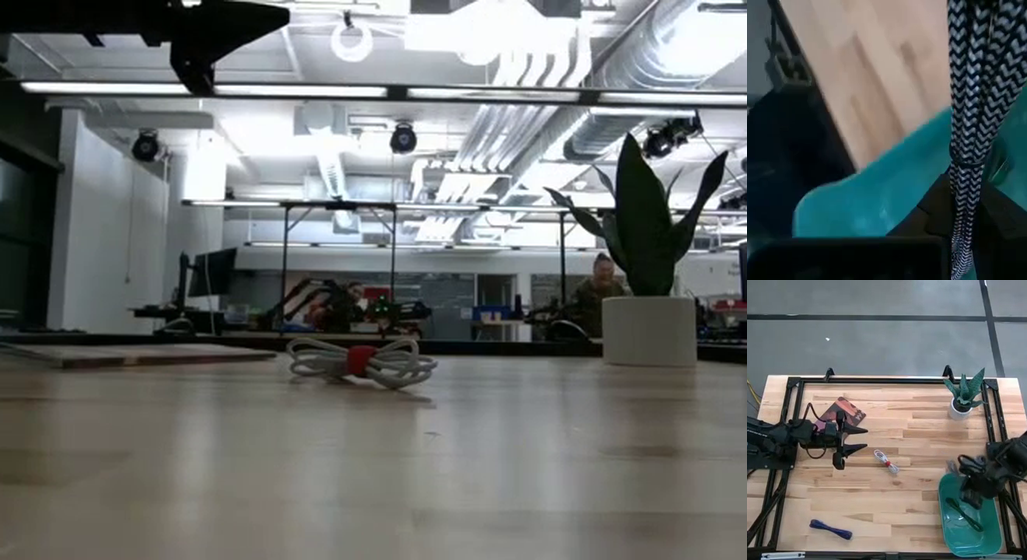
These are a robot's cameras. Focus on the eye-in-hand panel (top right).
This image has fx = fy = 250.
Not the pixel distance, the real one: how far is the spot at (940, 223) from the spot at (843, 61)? 13.6 inches
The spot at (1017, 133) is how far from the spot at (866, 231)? 9.2 inches
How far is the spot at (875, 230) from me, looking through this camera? 14.0 inches
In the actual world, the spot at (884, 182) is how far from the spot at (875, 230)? 2.8 inches
